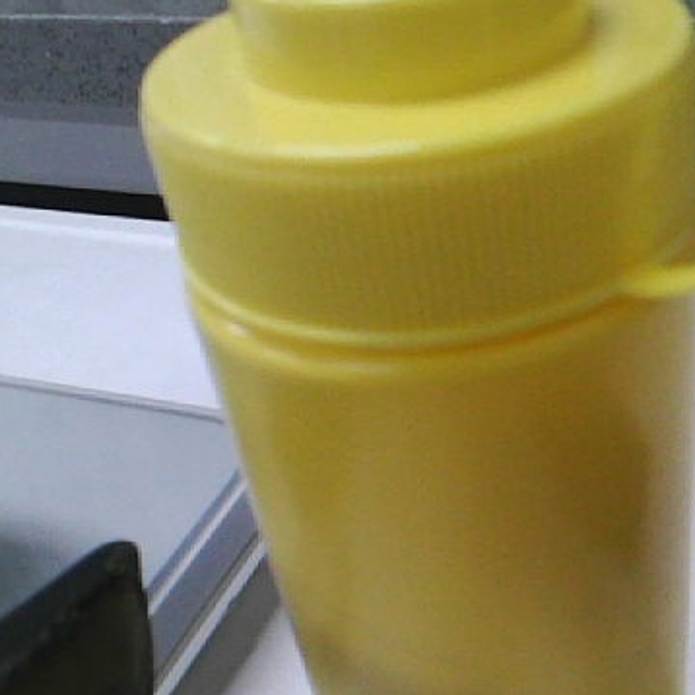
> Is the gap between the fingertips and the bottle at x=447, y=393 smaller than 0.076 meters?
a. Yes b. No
a
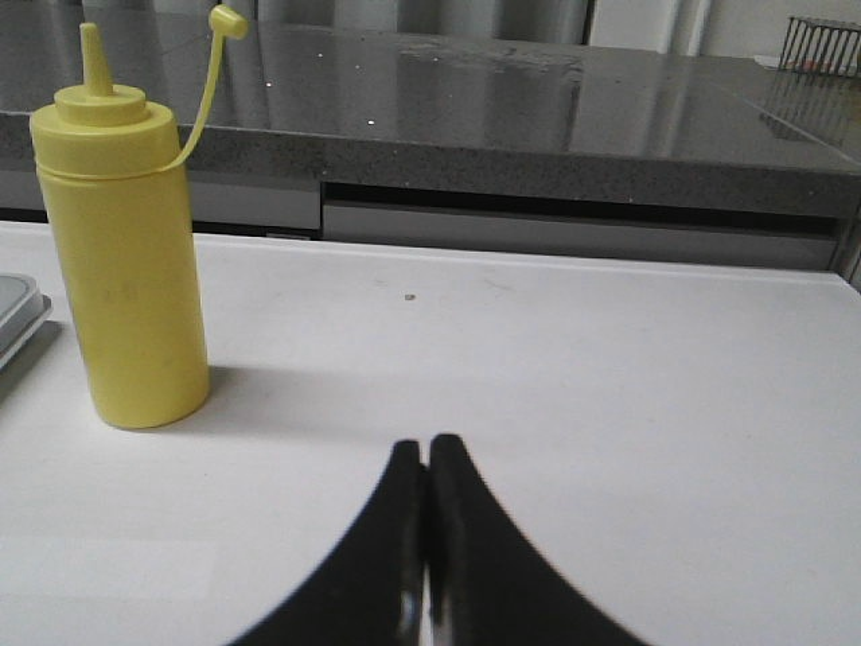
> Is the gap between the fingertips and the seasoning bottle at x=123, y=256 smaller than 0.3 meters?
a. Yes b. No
a
